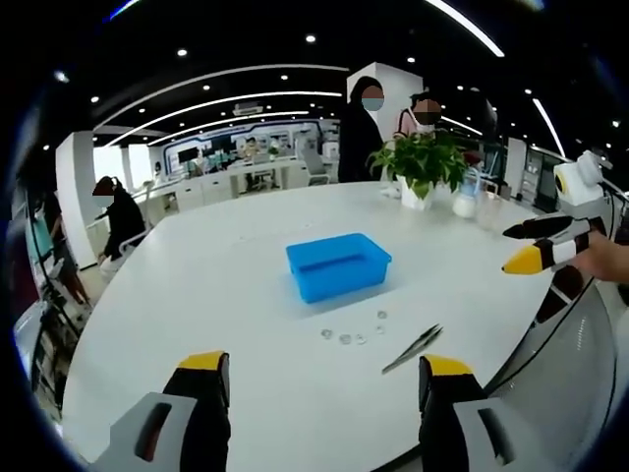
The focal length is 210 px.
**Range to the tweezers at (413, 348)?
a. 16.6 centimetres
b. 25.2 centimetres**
b. 25.2 centimetres

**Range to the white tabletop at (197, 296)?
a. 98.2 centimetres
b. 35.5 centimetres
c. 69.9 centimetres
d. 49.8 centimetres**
b. 35.5 centimetres

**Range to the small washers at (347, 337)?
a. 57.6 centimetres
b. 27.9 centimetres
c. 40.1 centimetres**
b. 27.9 centimetres

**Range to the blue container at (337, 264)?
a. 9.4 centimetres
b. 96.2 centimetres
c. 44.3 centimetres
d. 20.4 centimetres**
c. 44.3 centimetres

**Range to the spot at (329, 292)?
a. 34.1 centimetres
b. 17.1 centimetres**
a. 34.1 centimetres

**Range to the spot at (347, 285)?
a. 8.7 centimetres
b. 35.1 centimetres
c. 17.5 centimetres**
b. 35.1 centimetres

